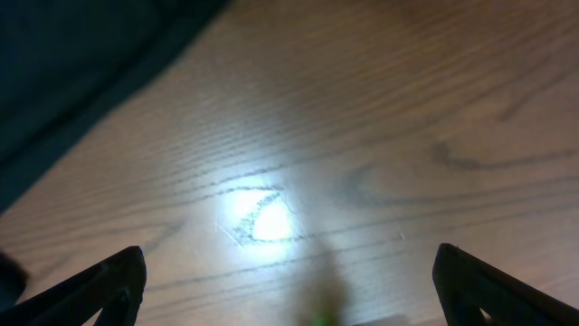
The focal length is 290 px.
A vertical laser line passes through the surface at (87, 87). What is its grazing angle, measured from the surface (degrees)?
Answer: ~89°
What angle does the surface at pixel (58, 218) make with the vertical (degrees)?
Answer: ~90°
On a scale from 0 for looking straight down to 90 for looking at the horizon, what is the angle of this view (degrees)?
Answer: ~21°
